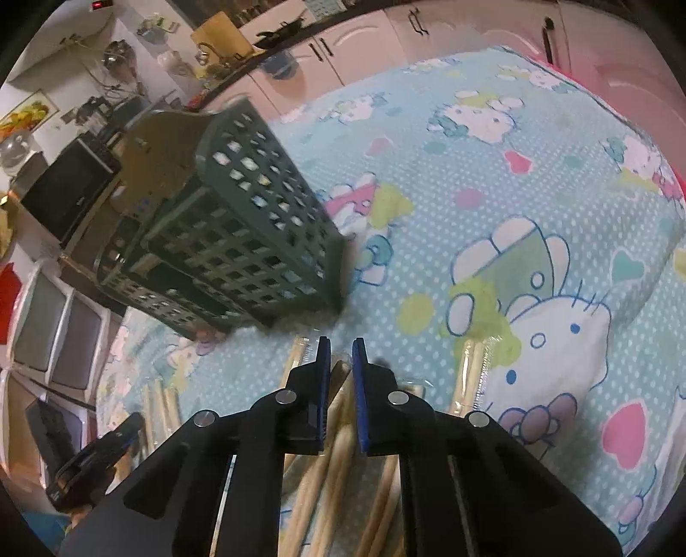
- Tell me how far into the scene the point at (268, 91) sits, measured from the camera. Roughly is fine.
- About 116 centimetres
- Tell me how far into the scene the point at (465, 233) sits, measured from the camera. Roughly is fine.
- About 14 centimetres
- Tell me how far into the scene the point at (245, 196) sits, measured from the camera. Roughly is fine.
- About 10 centimetres
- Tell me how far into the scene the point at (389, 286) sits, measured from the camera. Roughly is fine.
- About 15 centimetres
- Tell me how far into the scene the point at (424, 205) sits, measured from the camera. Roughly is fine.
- About 17 centimetres
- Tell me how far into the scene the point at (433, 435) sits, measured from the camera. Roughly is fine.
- About 6 centimetres
